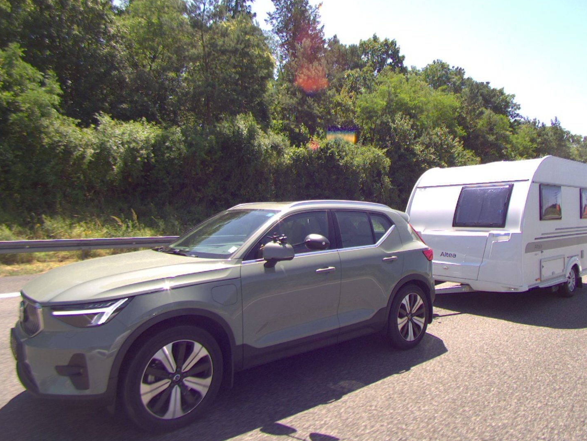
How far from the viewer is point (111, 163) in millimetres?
17286

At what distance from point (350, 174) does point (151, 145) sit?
11911 mm

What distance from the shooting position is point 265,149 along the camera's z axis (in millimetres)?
19186

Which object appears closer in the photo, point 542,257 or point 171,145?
point 542,257

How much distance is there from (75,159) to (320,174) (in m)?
12.3

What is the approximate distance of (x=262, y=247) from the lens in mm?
3793

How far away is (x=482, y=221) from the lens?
7.79 m

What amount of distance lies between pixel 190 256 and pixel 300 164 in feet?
61.2

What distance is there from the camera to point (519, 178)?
6557 mm

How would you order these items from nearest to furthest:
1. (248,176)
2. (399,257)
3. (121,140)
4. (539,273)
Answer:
(399,257)
(539,273)
(121,140)
(248,176)

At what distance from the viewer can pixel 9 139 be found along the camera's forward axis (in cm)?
1478

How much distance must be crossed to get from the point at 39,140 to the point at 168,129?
201 inches

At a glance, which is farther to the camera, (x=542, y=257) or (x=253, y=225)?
(x=542, y=257)

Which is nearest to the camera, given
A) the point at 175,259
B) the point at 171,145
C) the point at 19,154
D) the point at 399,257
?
the point at 175,259

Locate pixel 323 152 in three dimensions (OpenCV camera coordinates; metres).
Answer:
(1.71, -3.76, 23.23)

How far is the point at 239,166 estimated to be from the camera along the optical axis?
1992 centimetres

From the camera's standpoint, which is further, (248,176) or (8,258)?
(248,176)

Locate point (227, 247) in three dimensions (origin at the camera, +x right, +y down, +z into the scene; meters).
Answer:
(-0.65, 0.25, 4.08)

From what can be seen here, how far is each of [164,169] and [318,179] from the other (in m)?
8.82

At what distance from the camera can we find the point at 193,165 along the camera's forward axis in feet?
64.1

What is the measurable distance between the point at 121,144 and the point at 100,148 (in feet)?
3.00

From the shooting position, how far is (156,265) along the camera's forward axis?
3563 mm

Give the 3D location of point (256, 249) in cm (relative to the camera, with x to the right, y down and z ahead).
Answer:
(-33, 25, 376)
